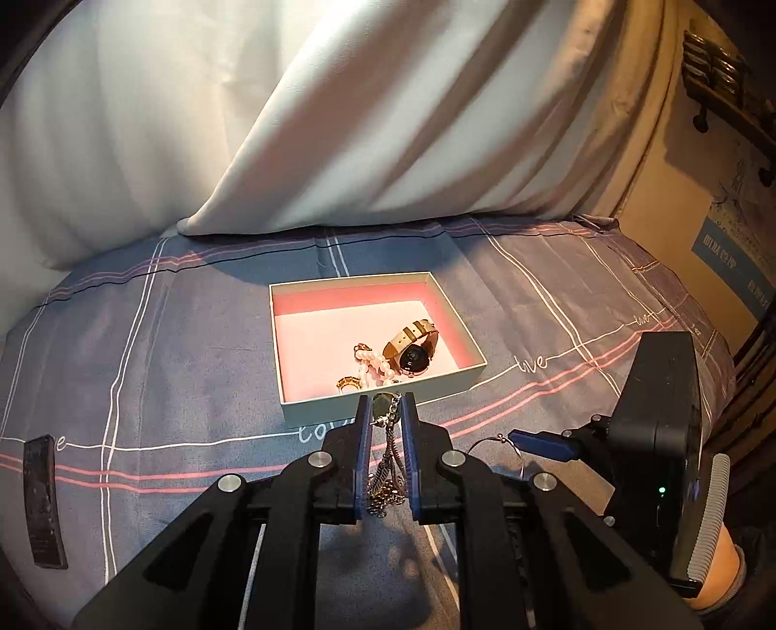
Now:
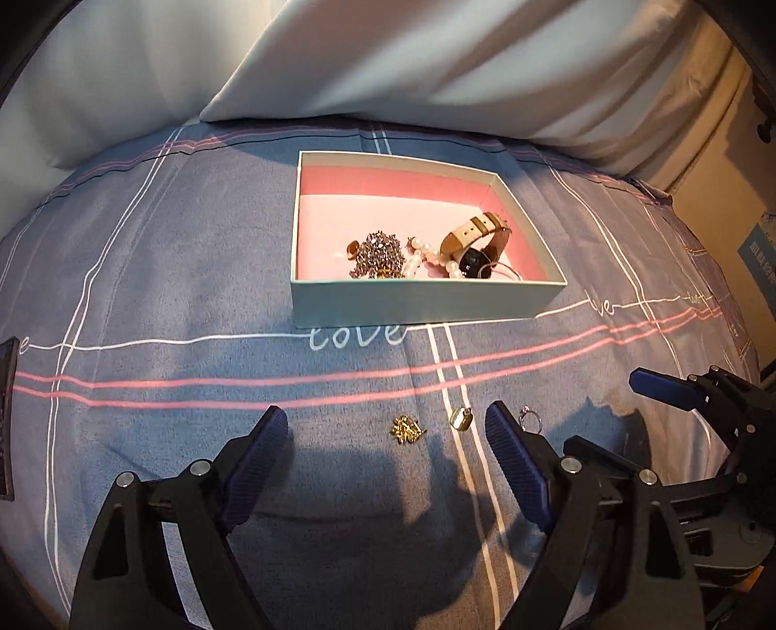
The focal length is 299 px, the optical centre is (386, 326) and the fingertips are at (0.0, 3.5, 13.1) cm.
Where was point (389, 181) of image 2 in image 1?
[343, 296]
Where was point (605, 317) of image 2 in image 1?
[537, 372]
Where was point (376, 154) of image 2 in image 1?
[330, 277]
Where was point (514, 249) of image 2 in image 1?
[448, 337]
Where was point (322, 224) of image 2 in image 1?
[295, 344]
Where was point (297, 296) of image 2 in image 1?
[286, 410]
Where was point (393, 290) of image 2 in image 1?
[351, 397]
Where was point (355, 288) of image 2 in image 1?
[324, 402]
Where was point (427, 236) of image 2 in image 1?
[374, 341]
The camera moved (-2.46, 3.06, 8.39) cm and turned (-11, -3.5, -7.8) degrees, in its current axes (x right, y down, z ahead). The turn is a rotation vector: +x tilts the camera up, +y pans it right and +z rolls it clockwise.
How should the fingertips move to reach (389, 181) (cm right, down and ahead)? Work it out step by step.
Match in image 1: (343, 296)
Lens distortion: too large to triangulate
Depth by eye ≈ 26.5 cm
Right of the camera ≈ 0.2 cm
Down from the camera ≈ -14.1 cm
Offset = (right, down, depth) - fingertips = (0.2, -14.1, 26.5) - (0.0, 3.5, 13.1) = (0.2, -17.6, 13.4) cm
Between the fingers? no
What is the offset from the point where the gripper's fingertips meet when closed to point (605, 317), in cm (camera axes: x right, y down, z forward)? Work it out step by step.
Match in image 1: (537, 372)
Lens distortion: too large to triangulate
Depth by eye ≈ 25.5 cm
Right of the camera ≈ 23.2 cm
Down from the camera ≈ -1.0 cm
Offset = (right, down, depth) - fingertips = (23.2, -1.0, 25.5) - (0.0, 3.5, 13.1) = (23.2, -4.5, 12.4) cm
Between the fingers? no
